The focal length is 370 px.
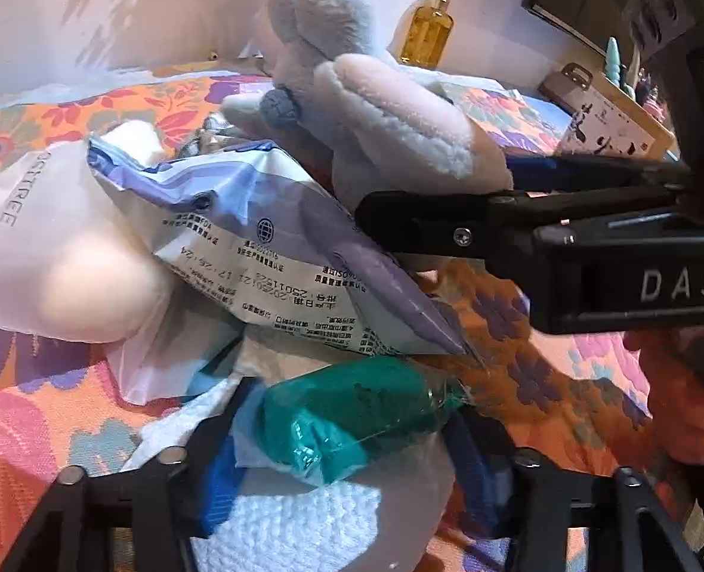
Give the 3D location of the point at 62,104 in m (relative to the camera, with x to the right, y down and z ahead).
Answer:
(-0.245, -0.155, 0.209)

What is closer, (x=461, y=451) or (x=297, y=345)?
(x=461, y=451)

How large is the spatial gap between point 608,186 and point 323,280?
0.124 metres

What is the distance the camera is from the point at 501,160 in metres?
0.083

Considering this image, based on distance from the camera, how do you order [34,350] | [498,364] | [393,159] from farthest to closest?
[498,364] > [34,350] > [393,159]

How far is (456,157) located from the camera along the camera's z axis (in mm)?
79

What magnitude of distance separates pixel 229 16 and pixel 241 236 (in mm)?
383

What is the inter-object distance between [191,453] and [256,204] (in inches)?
2.63

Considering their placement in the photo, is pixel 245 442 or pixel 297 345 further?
pixel 297 345

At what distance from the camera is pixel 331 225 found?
0.322 ft

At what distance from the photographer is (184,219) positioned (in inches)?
3.61

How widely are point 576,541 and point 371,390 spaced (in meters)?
0.121

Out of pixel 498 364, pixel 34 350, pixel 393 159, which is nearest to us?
pixel 393 159

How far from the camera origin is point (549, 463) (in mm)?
69

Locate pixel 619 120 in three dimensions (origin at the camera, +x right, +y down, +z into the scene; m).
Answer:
(0.226, -0.140, 0.225)

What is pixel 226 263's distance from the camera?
9.8cm

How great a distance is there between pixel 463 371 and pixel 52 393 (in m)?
0.169

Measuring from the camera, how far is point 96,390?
4.19 inches

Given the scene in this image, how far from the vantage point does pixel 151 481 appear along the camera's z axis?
62mm

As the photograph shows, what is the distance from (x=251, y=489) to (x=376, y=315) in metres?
0.069

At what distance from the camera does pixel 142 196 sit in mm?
86

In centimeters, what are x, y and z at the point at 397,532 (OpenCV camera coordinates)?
(1.5, 8.2, 10.2)

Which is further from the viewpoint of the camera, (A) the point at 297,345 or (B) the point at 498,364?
(B) the point at 498,364
